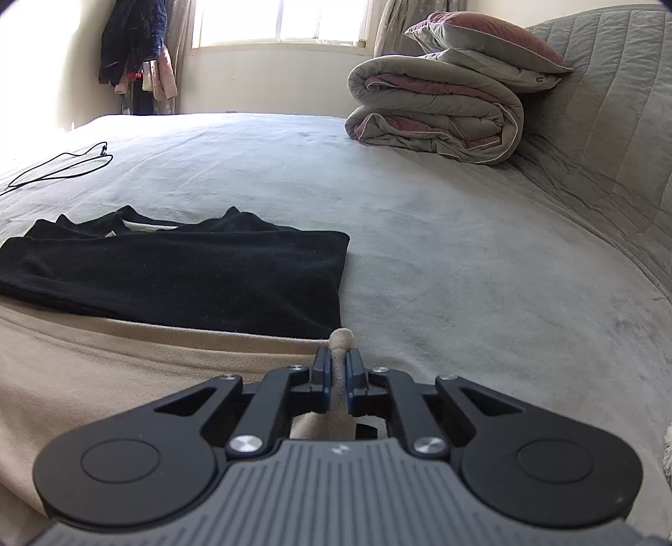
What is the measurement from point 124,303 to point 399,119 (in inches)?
31.01

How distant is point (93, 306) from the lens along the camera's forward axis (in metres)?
0.169

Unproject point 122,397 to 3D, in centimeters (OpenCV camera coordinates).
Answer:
(-11.5, 6.3, 12.9)

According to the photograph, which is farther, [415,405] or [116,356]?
[116,356]

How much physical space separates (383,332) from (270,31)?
8.413 ft

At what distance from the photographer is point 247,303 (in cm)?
19.7

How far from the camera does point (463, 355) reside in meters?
0.202

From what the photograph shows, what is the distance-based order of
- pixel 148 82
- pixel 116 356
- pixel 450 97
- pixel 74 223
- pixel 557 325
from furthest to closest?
pixel 148 82 → pixel 450 97 → pixel 74 223 → pixel 557 325 → pixel 116 356

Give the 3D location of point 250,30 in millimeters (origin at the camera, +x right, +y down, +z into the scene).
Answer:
(-683, -1931, 1793)

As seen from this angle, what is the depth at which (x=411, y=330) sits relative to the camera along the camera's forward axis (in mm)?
218

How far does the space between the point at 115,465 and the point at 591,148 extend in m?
0.844

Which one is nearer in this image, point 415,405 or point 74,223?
point 415,405

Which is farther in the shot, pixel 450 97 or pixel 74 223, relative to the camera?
pixel 450 97

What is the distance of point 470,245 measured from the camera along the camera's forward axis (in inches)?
13.16

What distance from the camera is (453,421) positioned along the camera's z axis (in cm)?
7.3

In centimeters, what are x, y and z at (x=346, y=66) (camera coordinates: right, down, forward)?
(5.8, -153.7, 189.4)

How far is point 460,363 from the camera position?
7.72 inches

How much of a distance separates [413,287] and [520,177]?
2.029 feet

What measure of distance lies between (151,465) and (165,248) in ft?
0.785

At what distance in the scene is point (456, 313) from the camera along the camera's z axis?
238mm

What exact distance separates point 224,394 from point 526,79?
996 mm

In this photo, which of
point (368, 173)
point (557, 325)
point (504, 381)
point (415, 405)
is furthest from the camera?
point (368, 173)

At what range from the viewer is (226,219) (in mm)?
300
